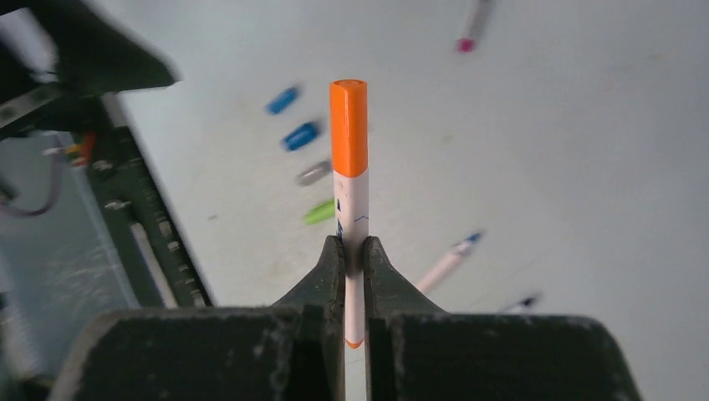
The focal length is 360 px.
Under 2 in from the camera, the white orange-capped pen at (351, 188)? no
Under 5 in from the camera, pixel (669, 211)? no
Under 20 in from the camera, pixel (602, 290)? yes
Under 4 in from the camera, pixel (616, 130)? no
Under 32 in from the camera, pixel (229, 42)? yes
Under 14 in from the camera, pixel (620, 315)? yes
